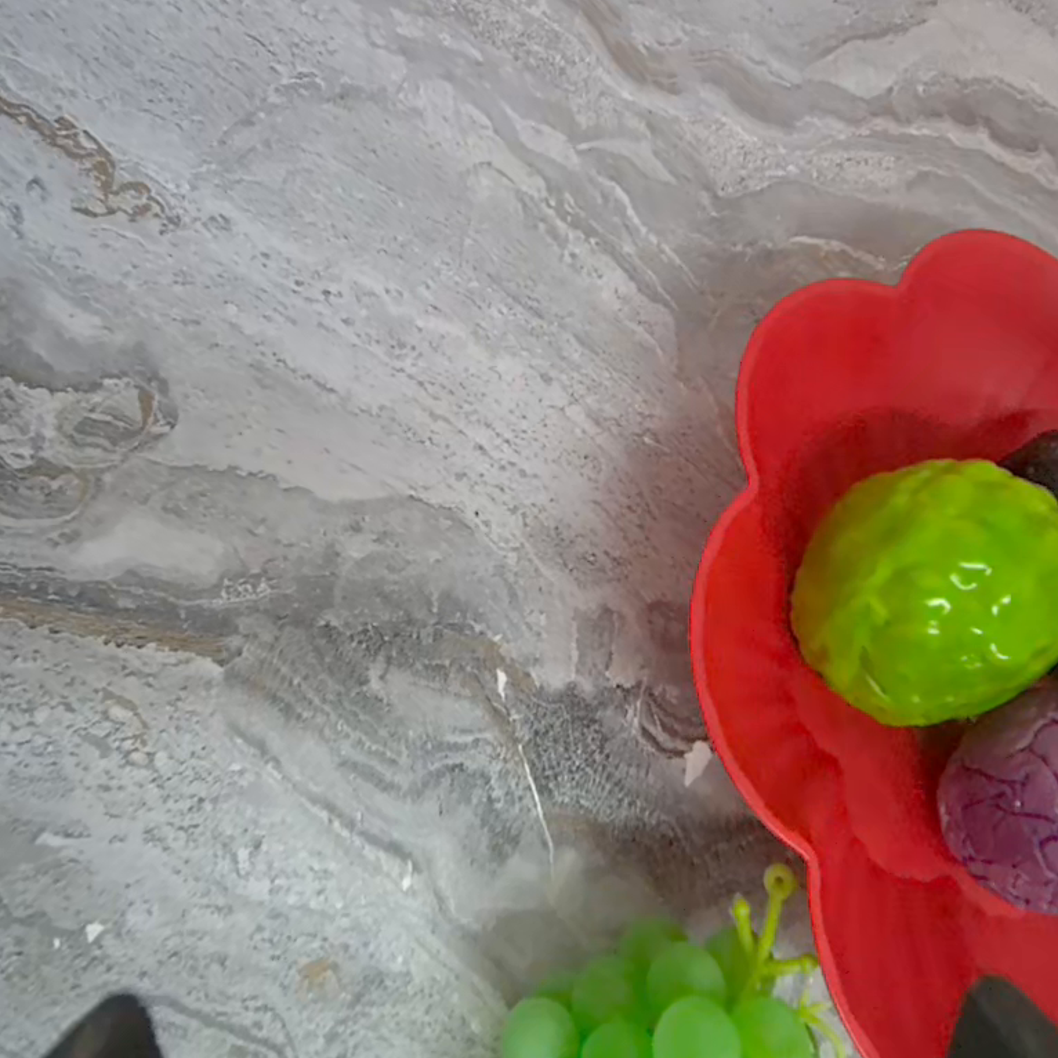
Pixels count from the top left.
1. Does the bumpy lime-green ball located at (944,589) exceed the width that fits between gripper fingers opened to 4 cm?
Yes.
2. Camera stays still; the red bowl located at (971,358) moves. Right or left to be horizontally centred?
Left.
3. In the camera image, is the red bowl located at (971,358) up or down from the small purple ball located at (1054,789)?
Up.
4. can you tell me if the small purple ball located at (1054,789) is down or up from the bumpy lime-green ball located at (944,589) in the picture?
Down.
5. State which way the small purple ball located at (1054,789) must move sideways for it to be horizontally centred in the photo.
Left.
